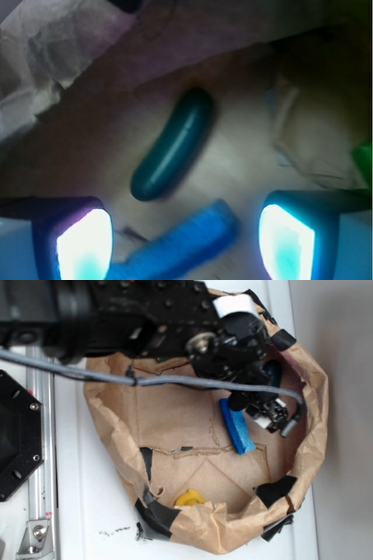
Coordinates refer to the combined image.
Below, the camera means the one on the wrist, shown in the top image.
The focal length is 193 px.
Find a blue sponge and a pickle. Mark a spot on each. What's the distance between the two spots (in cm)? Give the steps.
Blue sponge: at (180, 247), depth ≈ 9.1 cm
Pickle: at (172, 143), depth ≈ 11.1 cm
Difference across the image ≈ 5.0 cm
Depth difference = 11.1 − 9.1 = 2.0 cm
Straight-line distance = √(difference across the image² + depth difference²) = √(5.0² + 2.0²) = 5.4 cm
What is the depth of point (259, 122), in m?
0.115
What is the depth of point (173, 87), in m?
0.128
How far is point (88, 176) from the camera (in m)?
0.126
